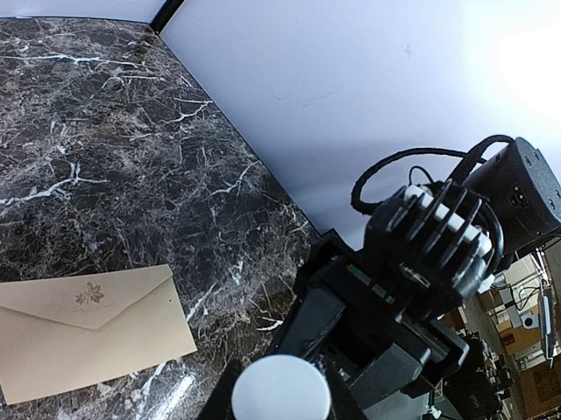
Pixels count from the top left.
Q: Say the depth of pixel (174, 67). Use cm. Say it as you would aloud.
A: Sixty centimetres.
Q: Checking: how far is pixel (315, 320) from my camera right now? Use cm. Say it as you would aloud.
A: Thirteen centimetres.
Q: Which of the two, pixel (56, 205) or pixel (146, 39), is further from the camera?
A: Pixel (146, 39).
